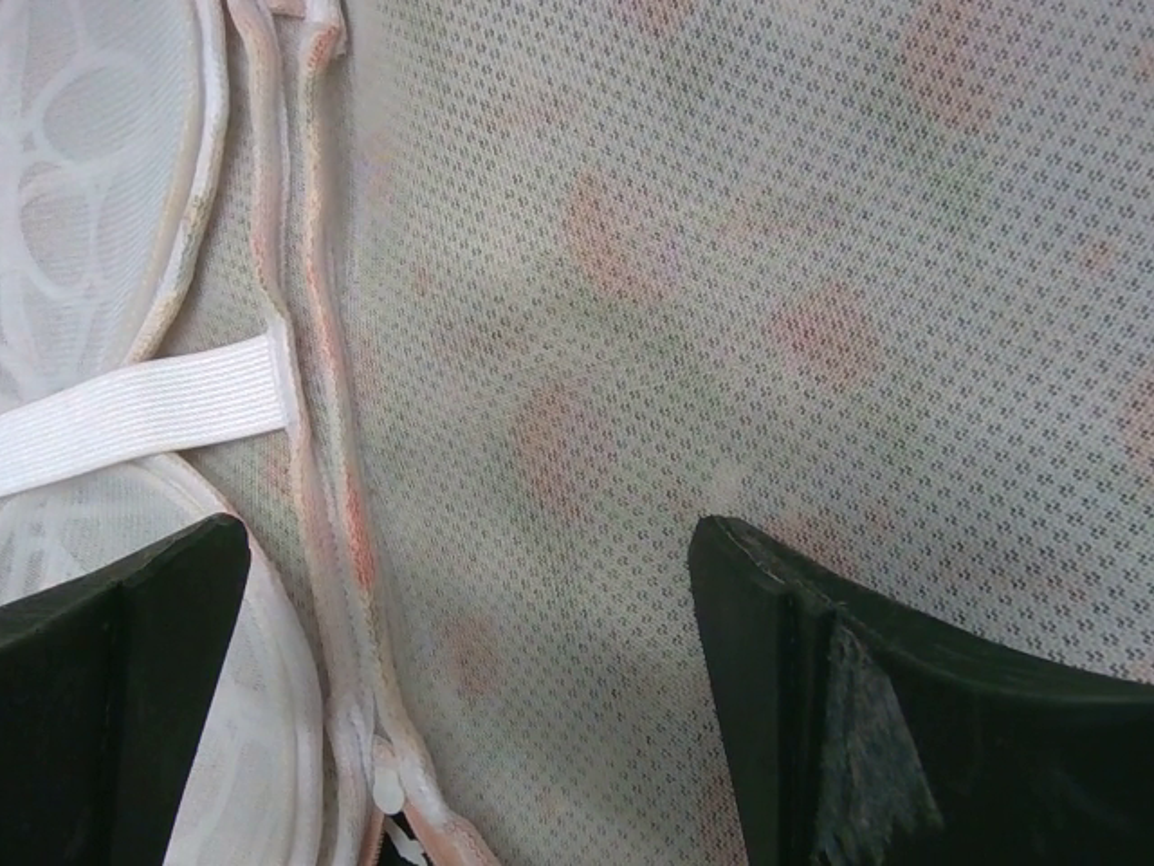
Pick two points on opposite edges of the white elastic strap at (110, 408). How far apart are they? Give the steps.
Physical span ≈ 2.2 cm
Opposite edges: (102, 376), (123, 460)
Span in pixels = √((123 − 102)² + (460 − 376)²) = 87 px
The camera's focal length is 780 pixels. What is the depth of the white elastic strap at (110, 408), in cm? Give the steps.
Depth = focal length × physical span ÷ span in pixels = 780 × 2.2 ÷ 87 = 19.7 cm
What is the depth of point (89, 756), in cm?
9.0
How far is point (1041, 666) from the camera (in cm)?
7.4
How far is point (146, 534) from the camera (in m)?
0.187
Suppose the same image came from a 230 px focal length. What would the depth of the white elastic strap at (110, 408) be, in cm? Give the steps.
Depth = focal length × physical span ÷ span in pixels = 230 × 2.2 ÷ 87 = 5.8 cm
